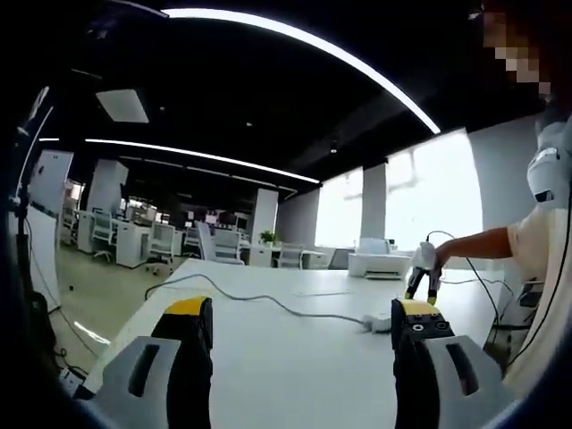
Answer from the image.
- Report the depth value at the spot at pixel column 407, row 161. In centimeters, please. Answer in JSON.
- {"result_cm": 276.2}
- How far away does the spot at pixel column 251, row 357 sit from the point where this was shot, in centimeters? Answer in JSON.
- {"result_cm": 21.6}
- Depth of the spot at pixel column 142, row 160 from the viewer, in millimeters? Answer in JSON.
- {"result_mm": 4040}
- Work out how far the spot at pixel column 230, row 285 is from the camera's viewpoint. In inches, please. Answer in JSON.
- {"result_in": 24.6}
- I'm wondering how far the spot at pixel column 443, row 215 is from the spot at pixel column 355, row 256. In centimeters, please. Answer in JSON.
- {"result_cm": 189.9}
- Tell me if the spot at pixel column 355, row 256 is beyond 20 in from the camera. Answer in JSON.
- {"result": true}
